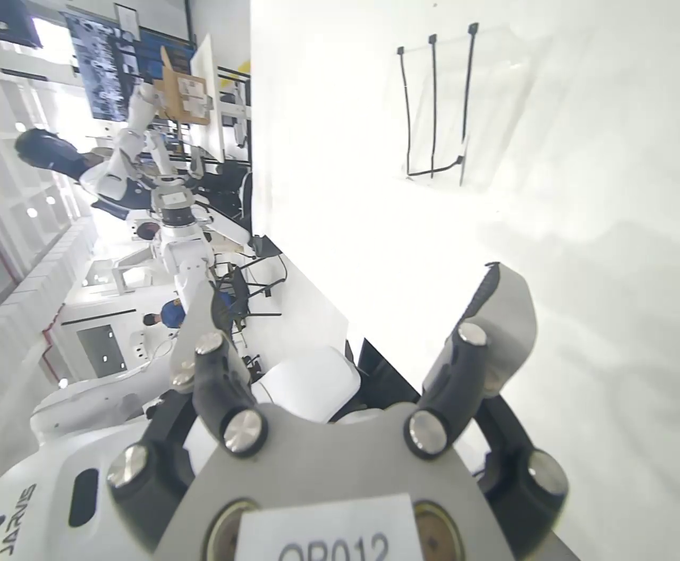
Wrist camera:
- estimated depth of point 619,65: 13 cm
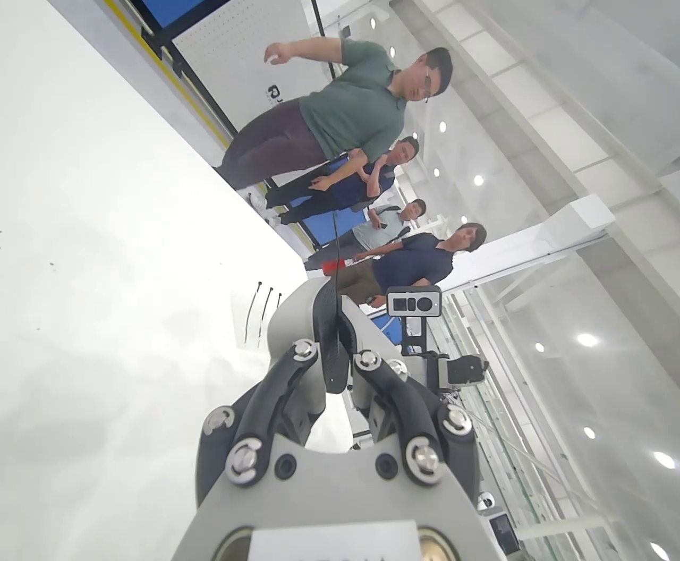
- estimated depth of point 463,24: 291 cm
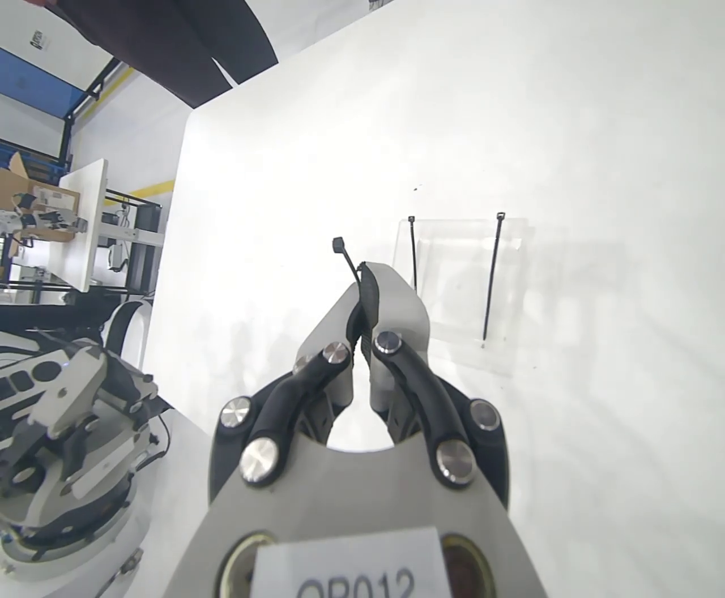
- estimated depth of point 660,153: 17 cm
